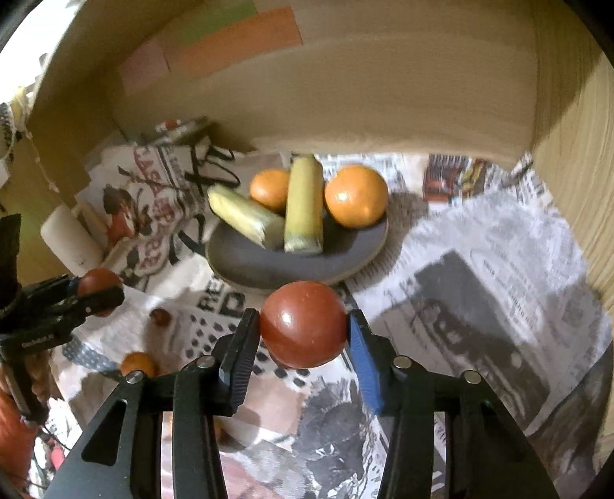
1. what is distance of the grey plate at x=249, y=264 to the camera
0.241 meters.
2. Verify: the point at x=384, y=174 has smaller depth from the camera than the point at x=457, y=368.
No.
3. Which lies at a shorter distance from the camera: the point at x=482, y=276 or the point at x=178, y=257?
The point at x=482, y=276.
